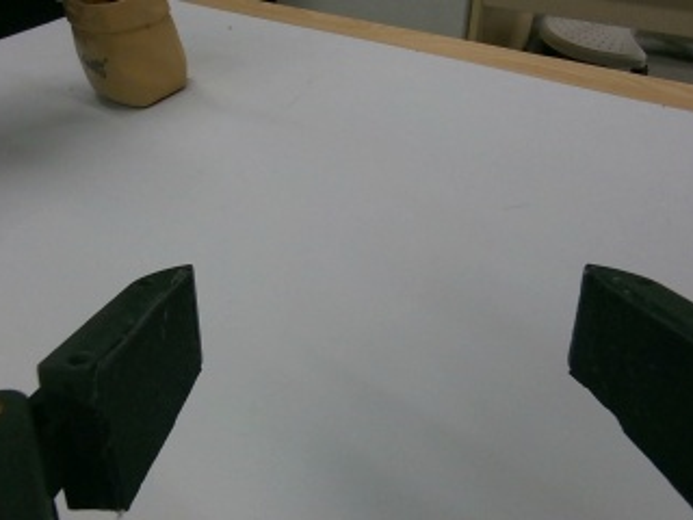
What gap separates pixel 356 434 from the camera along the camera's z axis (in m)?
0.17

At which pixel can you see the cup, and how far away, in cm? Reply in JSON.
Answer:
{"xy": [131, 53], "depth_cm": 33.9}

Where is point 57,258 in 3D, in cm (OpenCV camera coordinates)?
(-15.4, -0.1, 24.8)

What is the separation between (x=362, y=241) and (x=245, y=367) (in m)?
0.09

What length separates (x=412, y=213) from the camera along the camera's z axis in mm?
261

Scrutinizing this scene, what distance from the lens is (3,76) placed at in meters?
0.42

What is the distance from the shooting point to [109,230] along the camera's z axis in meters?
0.26

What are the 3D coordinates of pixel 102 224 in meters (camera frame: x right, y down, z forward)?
(-0.139, -0.020, 0.267)

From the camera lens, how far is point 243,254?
24.4 cm

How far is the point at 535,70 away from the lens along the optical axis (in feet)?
1.40

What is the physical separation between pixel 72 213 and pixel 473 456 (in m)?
0.25

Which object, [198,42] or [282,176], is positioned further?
[198,42]

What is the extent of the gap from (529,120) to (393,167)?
0.363 ft

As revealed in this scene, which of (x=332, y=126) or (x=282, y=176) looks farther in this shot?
(x=332, y=126)

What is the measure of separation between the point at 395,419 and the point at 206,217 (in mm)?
157

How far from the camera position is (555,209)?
0.848ft

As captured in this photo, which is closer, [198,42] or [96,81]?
[96,81]

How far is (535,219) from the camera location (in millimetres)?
254
